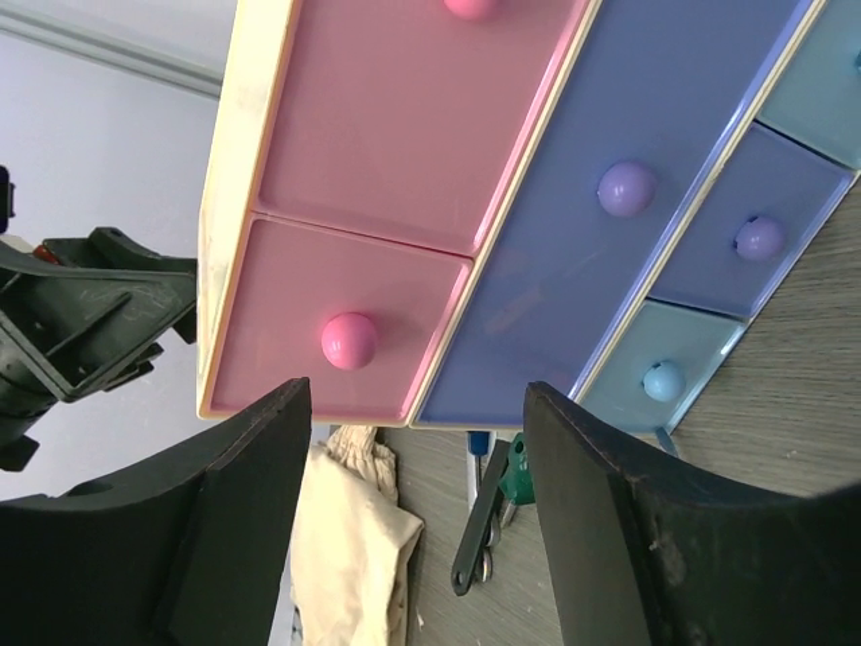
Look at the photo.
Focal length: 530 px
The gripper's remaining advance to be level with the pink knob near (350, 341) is 3 cm.
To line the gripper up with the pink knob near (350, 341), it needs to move 2 cm to the left.
